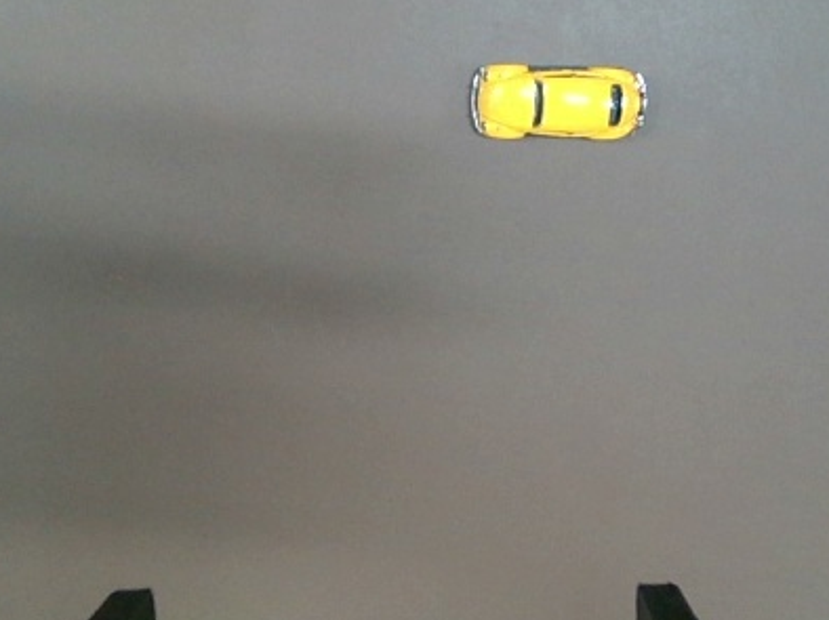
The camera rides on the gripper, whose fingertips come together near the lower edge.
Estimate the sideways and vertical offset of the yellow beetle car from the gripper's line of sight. 5.6 cm right; 14.4 cm up
